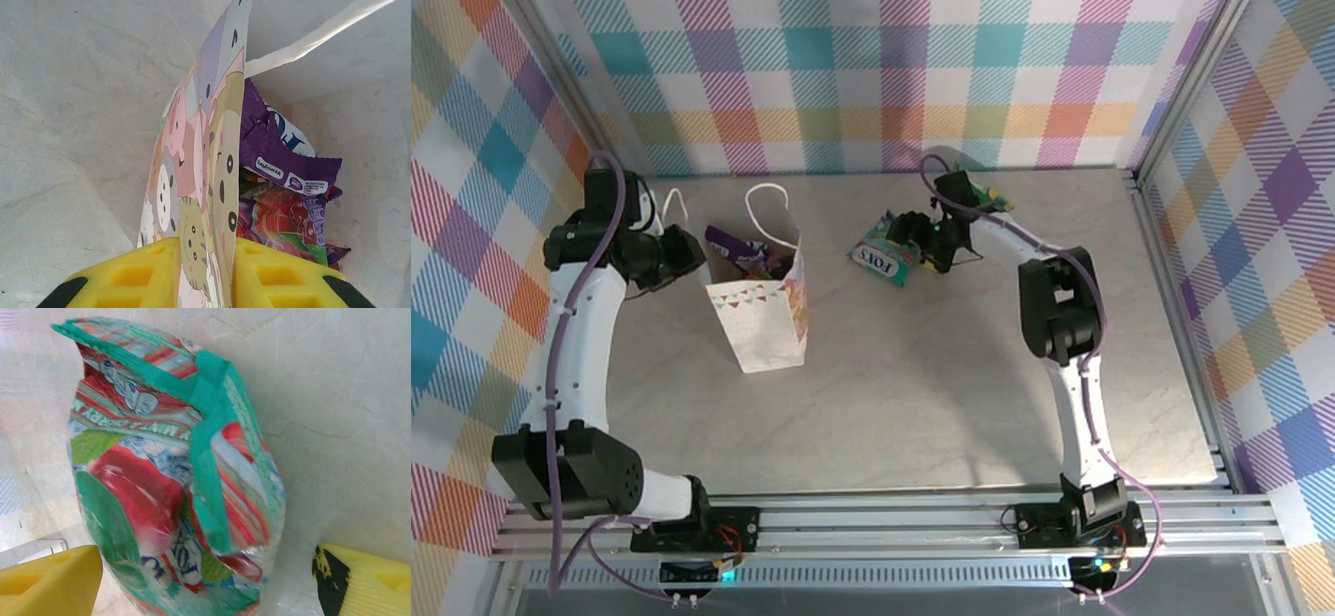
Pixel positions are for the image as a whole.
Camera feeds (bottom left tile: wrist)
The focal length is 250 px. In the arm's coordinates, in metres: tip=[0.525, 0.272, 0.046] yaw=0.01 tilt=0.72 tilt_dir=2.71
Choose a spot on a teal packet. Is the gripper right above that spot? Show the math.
Teal packet: pixel (173, 493)
Where the gripper would land: (206, 557)
Gap right in the image ≈ -0.002 m
Gap up in the image ≈ 0.027 m
Image right, in the arm's axes = (cos(yaw), sin(yaw)) = (cos(0.01), sin(0.01)) = (1.000, 0.010)
Image up, in the arm's axes = (-sin(yaw), cos(yaw)) = (-0.010, 1.000)
Move = gap right · image right + gap up · image up = -0.002 · (1.000, 0.010) + 0.027 · (-0.010, 1.000) = (-0.002, 0.027) m
Target = tip + move = (0.525, 0.272) + (-0.002, 0.027) = (0.523, 0.299) m
Length of the move = √((-0.002)² + 0.027²) = 0.027 m
Lined up (within 0.02 m)? 0.027 ≥ 0.02, so no
